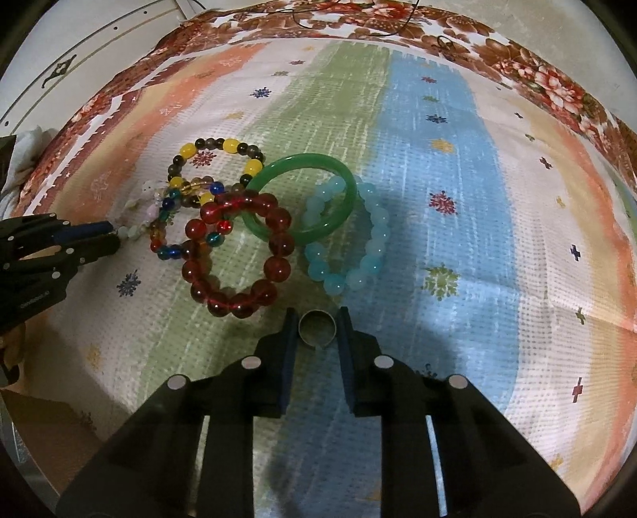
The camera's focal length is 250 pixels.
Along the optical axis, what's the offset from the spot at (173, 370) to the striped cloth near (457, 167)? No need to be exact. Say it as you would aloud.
Six centimetres.

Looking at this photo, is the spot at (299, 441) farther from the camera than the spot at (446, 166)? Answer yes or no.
No.

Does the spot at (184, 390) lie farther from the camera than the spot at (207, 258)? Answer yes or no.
No.

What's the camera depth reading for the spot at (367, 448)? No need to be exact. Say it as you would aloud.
Nine centimetres.

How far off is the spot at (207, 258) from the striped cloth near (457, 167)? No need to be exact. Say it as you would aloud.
Nineteen centimetres.

